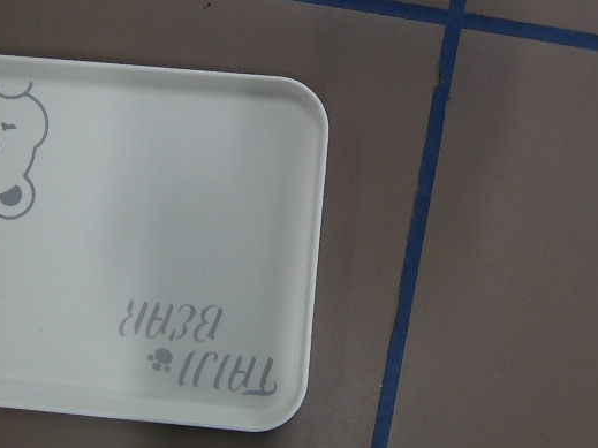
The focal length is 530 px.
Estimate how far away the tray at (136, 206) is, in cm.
34.1
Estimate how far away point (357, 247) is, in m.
0.345
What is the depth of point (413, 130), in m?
0.345
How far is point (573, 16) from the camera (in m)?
0.344
